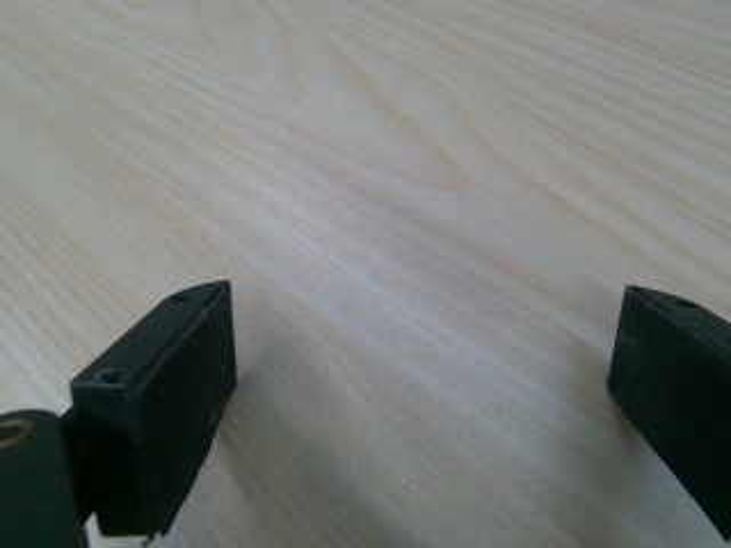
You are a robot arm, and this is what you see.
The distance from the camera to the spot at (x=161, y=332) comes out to 6.7 cm.
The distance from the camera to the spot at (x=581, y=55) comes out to 15.3 cm.
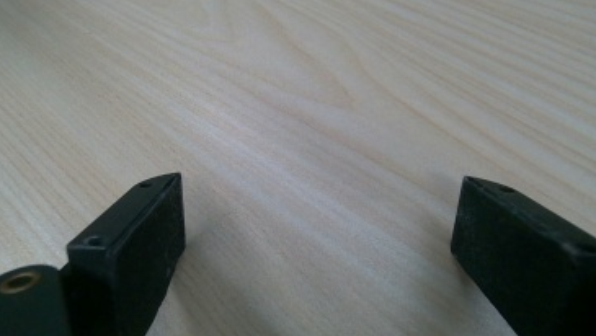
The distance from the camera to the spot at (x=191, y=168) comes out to 11.6 cm.
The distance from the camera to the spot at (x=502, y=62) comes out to 14.4 cm.
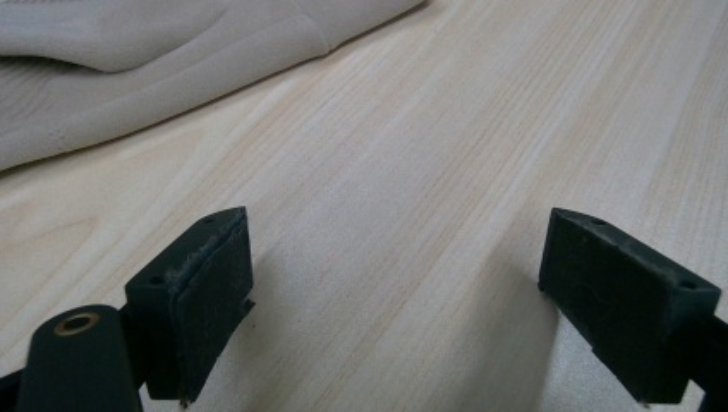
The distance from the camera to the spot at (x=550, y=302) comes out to 10.4 cm.
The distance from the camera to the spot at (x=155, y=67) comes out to 14.2 cm.
